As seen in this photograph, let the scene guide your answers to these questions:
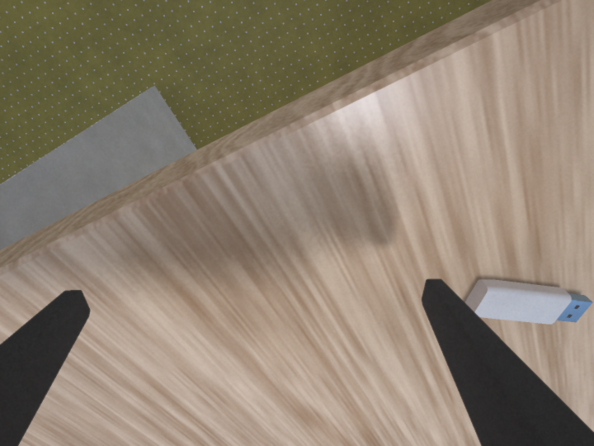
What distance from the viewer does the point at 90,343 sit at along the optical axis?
0.145 m

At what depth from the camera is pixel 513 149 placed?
0.367 ft

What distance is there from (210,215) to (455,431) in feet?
0.633

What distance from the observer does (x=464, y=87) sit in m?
0.101

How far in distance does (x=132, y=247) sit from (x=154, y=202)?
2.1 cm

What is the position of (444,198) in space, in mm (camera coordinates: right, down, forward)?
(51, -8, 120)

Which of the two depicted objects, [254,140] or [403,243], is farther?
[403,243]

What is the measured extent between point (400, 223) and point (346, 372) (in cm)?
8.4

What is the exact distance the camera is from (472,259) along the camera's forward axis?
13.5cm

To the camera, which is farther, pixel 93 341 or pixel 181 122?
pixel 181 122

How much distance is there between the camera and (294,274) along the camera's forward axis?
0.133 meters

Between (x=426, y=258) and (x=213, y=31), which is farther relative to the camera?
(x=213, y=31)

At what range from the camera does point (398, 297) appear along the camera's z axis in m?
0.143

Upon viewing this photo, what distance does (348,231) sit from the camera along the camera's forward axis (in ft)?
0.408

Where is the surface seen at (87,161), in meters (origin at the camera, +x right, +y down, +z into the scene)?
(-0.319, -0.093, 0.528)

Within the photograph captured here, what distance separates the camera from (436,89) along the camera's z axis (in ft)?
0.330

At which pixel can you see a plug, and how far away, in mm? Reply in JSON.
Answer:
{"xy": [525, 302], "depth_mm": 139}

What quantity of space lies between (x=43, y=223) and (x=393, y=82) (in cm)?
45.4
